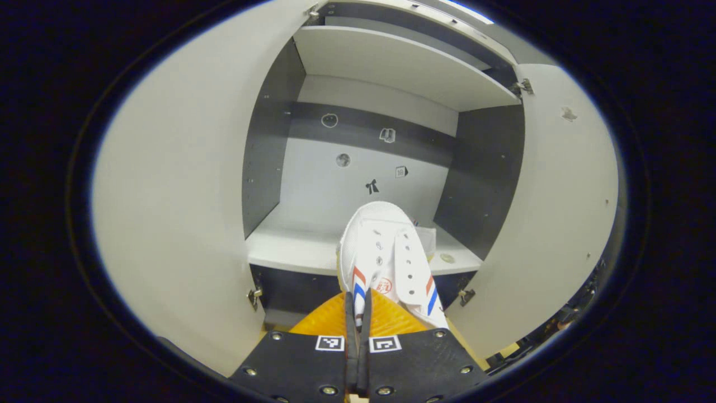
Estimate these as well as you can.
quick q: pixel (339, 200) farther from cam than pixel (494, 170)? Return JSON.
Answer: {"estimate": true}
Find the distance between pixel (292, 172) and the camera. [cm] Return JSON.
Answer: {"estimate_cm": 47.5}
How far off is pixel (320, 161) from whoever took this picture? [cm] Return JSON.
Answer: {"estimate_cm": 47.6}
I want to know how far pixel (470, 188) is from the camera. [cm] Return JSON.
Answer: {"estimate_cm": 43.8}
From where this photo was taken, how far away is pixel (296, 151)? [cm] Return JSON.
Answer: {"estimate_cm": 45.6}
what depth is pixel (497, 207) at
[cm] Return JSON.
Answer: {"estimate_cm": 32.8}
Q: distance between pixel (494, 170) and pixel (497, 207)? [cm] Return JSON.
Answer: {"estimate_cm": 10.9}
